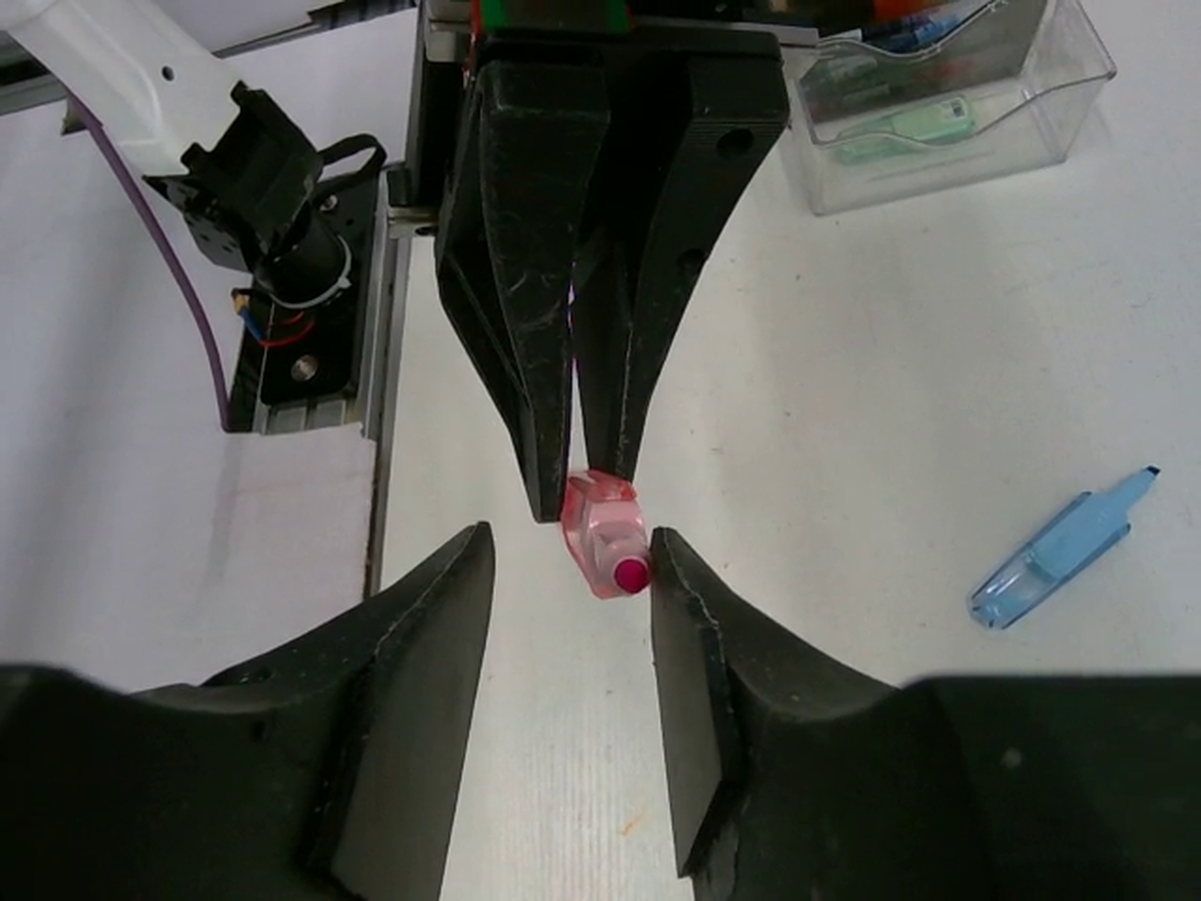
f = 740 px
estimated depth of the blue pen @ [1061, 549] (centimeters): 35
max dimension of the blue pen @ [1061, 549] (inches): 5
